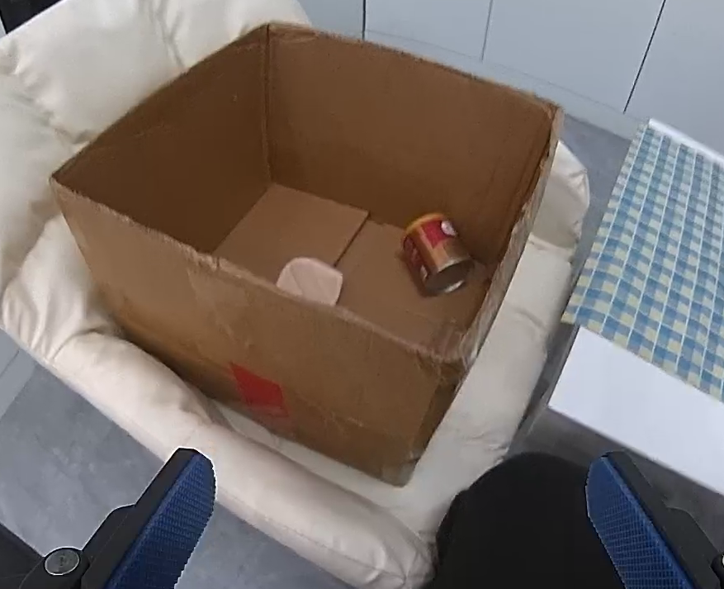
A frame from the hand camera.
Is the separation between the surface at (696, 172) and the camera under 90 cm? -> Yes.
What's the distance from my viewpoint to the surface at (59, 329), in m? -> ~0.369 m.
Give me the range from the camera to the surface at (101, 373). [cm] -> ~35.3 cm.
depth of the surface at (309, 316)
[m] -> ~0.254 m.
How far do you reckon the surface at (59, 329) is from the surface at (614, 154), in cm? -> ~142.3 cm.
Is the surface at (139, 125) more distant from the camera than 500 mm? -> No.
